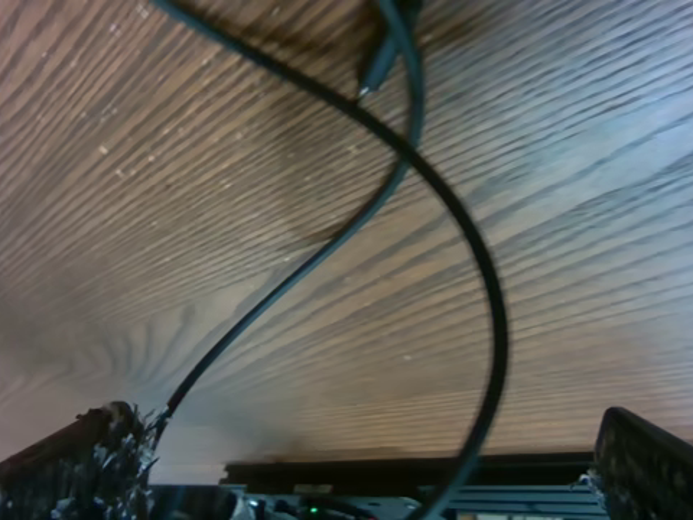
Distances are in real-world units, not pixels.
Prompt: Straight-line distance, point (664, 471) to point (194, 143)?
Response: About 15.8 cm.

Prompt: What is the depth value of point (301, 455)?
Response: About 40.4 cm.

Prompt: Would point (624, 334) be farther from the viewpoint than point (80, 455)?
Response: Yes.

